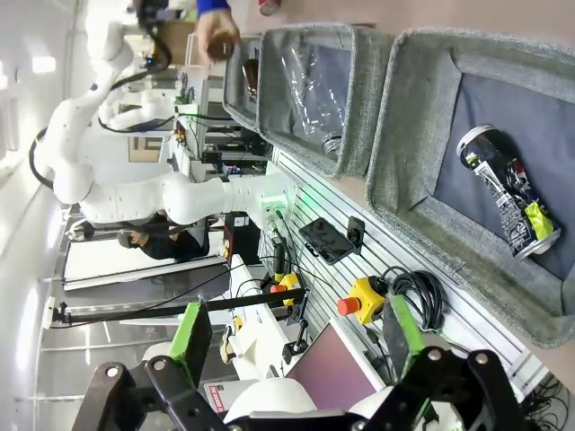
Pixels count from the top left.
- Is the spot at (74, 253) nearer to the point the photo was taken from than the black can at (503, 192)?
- no
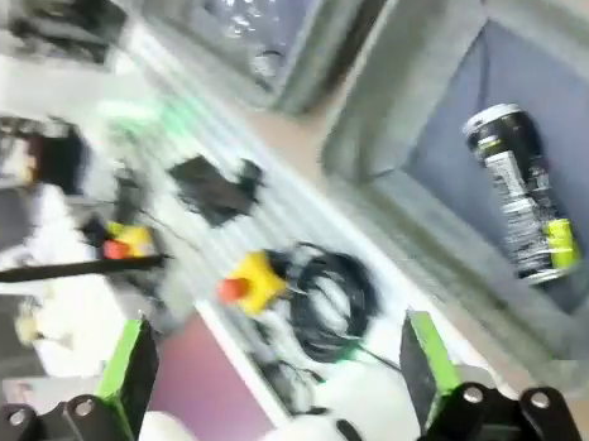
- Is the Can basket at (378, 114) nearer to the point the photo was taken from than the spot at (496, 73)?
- no
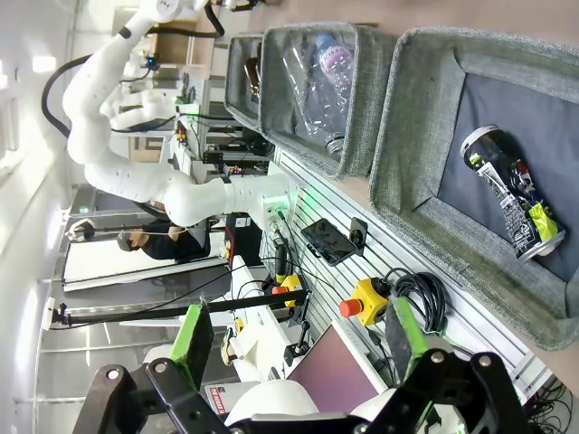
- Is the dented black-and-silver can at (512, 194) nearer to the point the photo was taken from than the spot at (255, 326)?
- yes
